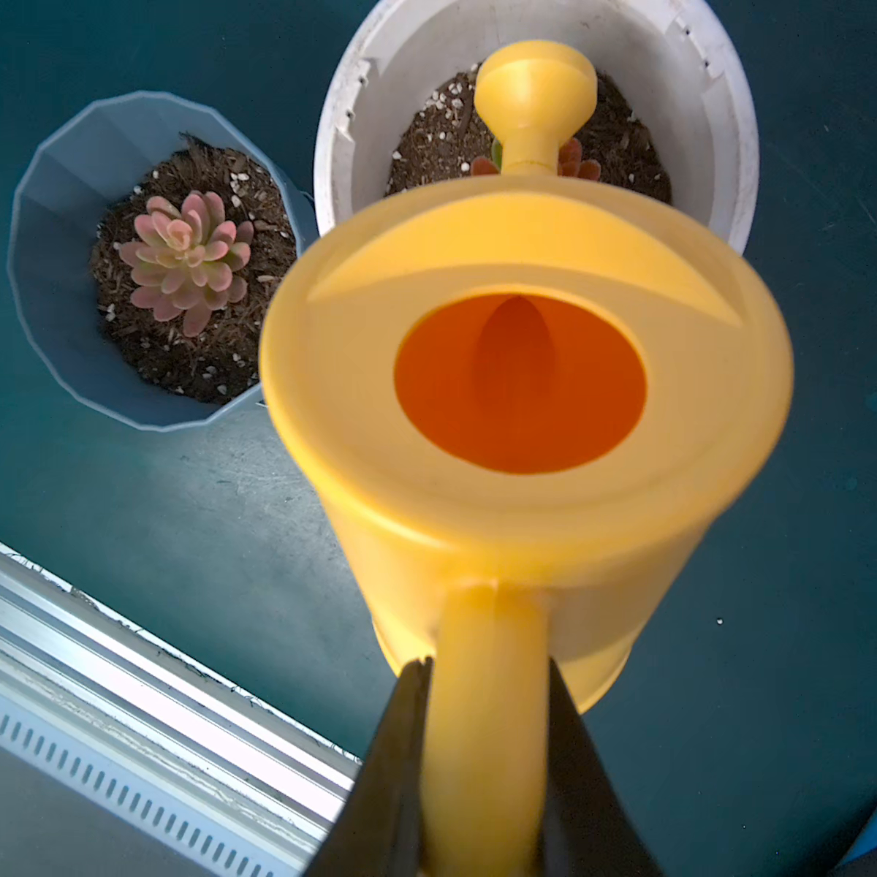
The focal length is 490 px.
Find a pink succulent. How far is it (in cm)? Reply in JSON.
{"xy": [189, 253], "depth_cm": 23.8}
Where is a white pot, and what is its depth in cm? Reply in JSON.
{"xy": [661, 47], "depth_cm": 20.0}
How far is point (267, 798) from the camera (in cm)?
39.0
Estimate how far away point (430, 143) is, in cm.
23.6
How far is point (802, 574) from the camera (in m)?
0.344
